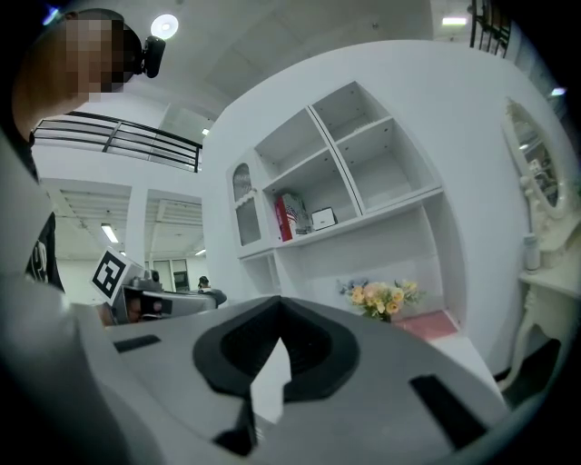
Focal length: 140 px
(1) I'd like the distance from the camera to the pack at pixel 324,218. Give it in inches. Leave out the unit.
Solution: 20.5
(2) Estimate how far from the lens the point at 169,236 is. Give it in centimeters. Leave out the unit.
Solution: 328.9
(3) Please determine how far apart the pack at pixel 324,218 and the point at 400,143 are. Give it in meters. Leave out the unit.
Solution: 0.455
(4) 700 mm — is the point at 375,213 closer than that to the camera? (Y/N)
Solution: Y
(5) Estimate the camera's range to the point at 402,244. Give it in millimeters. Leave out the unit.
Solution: 528
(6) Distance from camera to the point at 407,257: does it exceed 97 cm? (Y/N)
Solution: N
